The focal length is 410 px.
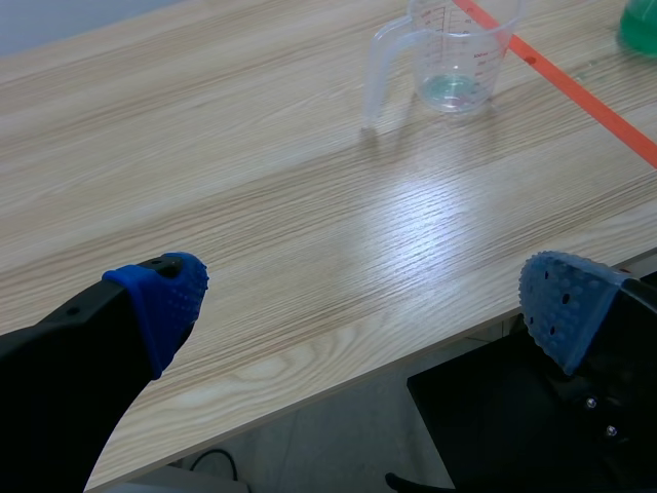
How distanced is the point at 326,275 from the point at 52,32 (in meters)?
0.70

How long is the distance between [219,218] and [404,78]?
0.24 metres

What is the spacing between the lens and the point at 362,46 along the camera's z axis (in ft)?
1.52

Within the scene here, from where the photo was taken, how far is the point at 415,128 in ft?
1.25

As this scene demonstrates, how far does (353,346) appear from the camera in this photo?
277mm

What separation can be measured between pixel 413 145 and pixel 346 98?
0.10 meters

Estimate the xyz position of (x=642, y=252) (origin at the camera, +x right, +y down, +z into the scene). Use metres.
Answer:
(0.223, -0.002, 0.287)

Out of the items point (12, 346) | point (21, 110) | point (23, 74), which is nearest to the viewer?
point (12, 346)

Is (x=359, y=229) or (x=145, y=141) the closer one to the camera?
(x=359, y=229)

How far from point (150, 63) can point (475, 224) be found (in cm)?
44.7

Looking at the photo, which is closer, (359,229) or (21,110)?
(359,229)

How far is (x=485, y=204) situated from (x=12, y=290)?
15.77 inches

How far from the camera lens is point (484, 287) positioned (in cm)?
28.8

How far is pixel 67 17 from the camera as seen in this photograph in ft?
2.25

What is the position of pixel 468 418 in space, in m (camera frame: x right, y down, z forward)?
(0.155, 0.187, 0.455)

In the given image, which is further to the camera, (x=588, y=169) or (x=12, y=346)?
(x=588, y=169)

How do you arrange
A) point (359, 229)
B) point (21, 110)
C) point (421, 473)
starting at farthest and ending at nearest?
1. point (421, 473)
2. point (21, 110)
3. point (359, 229)

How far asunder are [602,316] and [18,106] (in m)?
0.62

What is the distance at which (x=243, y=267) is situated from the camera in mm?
323

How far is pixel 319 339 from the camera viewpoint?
11.14 inches

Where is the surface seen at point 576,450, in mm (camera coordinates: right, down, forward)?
(256, 206, 419)

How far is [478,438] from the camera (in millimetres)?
444

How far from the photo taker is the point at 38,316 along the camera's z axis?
0.32m
